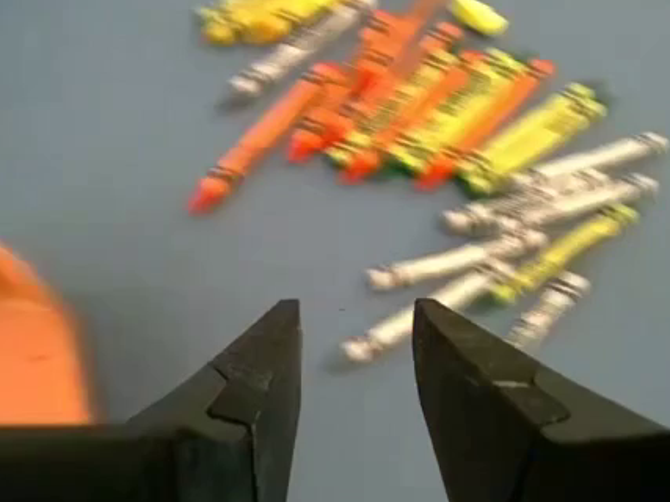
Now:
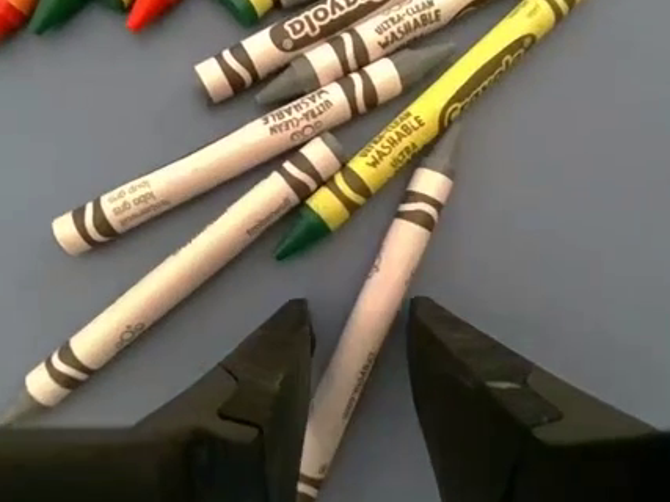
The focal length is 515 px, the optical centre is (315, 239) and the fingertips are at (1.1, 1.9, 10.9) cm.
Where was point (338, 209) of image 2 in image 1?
[510, 296]
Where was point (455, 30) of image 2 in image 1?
[571, 226]
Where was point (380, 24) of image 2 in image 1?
[539, 214]
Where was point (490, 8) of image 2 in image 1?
[586, 217]
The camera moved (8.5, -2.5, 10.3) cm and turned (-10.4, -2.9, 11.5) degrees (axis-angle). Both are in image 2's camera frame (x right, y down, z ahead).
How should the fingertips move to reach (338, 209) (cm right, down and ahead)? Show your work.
Match in image 1: (510, 296)
Lens distortion: small
With the camera's turn undone = (510, 296) rotated by (10.4, 2.9, -11.5) degrees = (539, 159)
Parallax in x = 539 - 338 = 201 px
Pixels from centre = 539 - 315 = 224 px
Depth = (focal length × move right - pixels from centre × move ahead) / parallax = (515 × 8.5 - 224 × 10.3) / 201 = (4377.5 - 2307.2) / 201 = 2070.3 / 201 = 10.3 cm
Right of the camera = (x - centre x) × depth / focal length = (338 - 315) × 10.3 / 515 = 0.5 cm
Down from the camera = (y - centre y) × depth / focal length = (209 - 239) × 10.3 / 515 = -0.6 cm
Offset = (right, down, depth) - fingertips = (0.5, -0.6, 10.3) - (1.1, 1.9, 10.9) = (-0.6, -2.5, -0.6) cm
Between the fingers? no
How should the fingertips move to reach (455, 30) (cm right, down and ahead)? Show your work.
Match in image 1: (571, 226)
Lens distortion: small
With the camera's turn undone = (571, 226) rotated by (10.4, 2.9, -11.5) degrees = (595, 73)
Parallax in x = 595 - 455 = 140 px
Pixels from centre = 595 - 315 = 280 px
Depth = (focal length × move right - pixels from centre × move ahead) / parallax = (515 × 8.5 - 280 × 10.3) / 140 = (4377.5 - 2884) / 140 = 1493.5 / 140 = 10.7 cm
Right of the camera = (x - centre x) × depth / focal length = (455 - 315) × 10.7 / 515 = 2.9 cm
Down from the camera = (y - centre y) × depth / focal length = (30 - 239) × 10.7 / 515 = -4.3 cm
Offset = (right, down, depth) - fingertips = (2.9, -4.3, 10.7) - (1.1, 1.9, 10.9) = (1.8, -6.2, -0.2) cm
Between the fingers? no
